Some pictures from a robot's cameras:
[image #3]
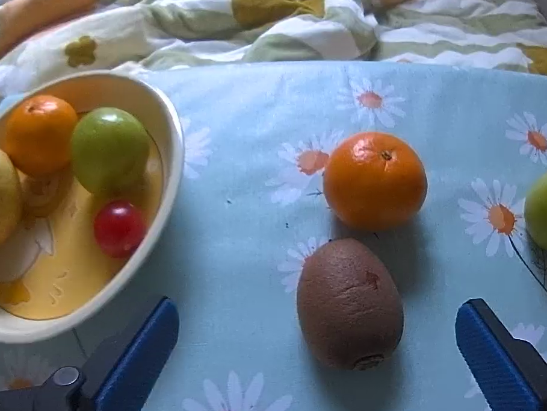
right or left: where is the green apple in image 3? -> Left
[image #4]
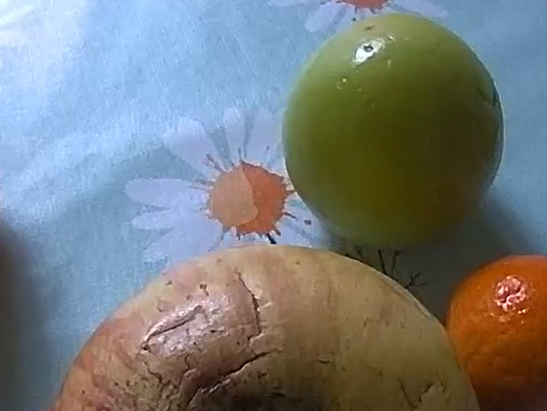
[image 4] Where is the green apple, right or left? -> Right
